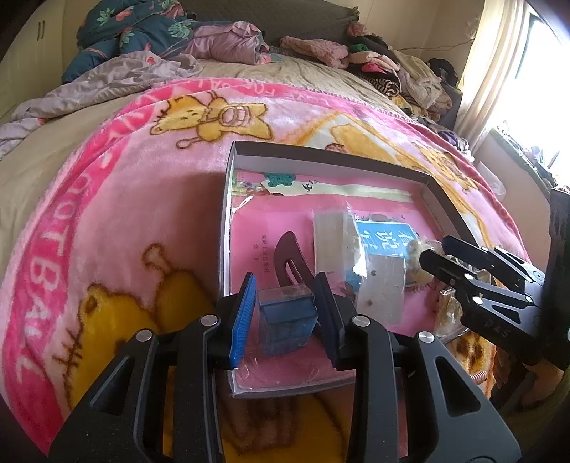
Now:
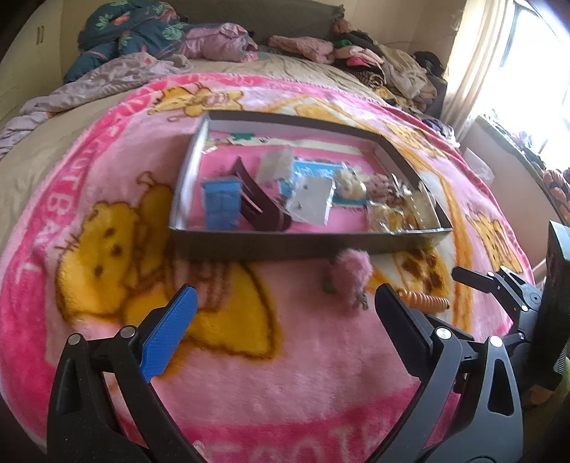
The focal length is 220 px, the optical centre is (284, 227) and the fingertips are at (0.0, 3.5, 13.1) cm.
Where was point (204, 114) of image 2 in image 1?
[228, 145]
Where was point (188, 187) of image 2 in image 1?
[226, 284]
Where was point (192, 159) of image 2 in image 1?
[225, 233]
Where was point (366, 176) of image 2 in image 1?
[426, 241]
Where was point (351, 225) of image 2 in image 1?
[417, 313]
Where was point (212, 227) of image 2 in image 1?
[271, 351]
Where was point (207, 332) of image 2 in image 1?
out of view
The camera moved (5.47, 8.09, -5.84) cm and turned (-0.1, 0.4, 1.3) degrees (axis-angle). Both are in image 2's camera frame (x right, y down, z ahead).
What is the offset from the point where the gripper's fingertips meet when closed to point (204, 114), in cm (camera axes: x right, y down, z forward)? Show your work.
Same point in image 1: (228, 145)
Lens distortion: too large to triangulate
Estimated depth ≈ 26.5 cm
Right of the camera ≈ -11.2 cm
Down from the camera ≈ -15.8 cm
From the fingertips = (right, down, depth) - fingertips = (-11.2, -15.8, 26.5) - (0.0, 3.5, 13.1) = (-11.2, -19.3, 13.4) cm
Would the fingertips close on that exact spot? no
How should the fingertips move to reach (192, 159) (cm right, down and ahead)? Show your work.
Same point in image 1: (225, 233)
Lens distortion: too large to triangulate
Estimated depth ≈ 21.4 cm
Right of the camera ≈ -9.9 cm
Down from the camera ≈ -7.4 cm
From the fingertips = (right, down, depth) - fingertips = (-9.9, -7.4, 21.4) - (0.0, 3.5, 13.1) = (-9.9, -10.9, 8.3) cm
Would the fingertips close on that exact spot? no
